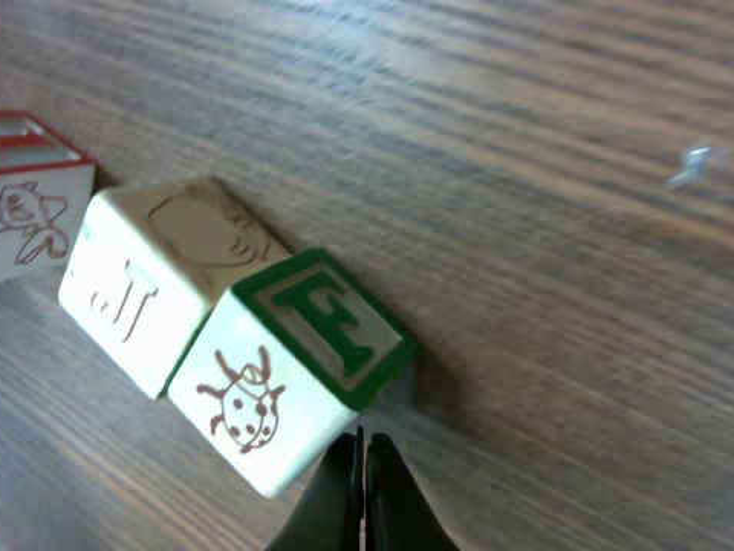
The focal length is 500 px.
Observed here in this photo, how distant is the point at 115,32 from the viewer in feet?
0.371

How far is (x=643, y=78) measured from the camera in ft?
0.244

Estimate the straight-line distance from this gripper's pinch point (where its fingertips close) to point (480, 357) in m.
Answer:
0.030

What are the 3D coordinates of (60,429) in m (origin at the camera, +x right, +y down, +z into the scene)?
(-0.109, 0.055, 0.175)

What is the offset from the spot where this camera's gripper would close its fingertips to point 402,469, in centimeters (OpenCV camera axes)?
(0.6, -0.5, -1.9)

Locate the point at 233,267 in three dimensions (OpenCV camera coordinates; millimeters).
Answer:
(-26, -2, 96)

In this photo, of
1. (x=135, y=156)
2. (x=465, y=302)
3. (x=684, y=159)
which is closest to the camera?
(x=684, y=159)

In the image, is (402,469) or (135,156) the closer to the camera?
(402,469)

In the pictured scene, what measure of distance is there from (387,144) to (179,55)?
0.052 m

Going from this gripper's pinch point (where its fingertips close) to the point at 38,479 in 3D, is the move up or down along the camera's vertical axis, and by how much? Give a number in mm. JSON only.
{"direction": "down", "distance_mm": 46}

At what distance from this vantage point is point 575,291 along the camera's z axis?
0.087 m

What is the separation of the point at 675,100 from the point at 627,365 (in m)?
0.044

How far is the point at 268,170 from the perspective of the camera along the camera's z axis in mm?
106

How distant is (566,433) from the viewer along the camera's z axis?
95mm

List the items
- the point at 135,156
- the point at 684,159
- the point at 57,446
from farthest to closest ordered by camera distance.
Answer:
the point at 57,446, the point at 135,156, the point at 684,159

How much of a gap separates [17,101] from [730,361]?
175 mm

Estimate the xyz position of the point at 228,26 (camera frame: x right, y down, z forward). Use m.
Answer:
(-0.028, -0.051, 0.100)

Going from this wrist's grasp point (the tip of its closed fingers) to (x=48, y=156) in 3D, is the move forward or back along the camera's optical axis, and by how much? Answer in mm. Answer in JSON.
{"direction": "forward", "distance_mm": 25}

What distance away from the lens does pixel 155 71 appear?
11.1 cm

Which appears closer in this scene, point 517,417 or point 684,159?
point 684,159

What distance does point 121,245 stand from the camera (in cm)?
9.2

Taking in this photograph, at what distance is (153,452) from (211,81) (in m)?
0.114

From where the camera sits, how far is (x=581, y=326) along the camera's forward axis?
0.088m

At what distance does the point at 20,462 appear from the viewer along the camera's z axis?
197 mm

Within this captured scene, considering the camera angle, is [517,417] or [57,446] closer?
[517,417]

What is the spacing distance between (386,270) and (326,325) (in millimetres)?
19

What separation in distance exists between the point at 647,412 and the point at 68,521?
21.2cm
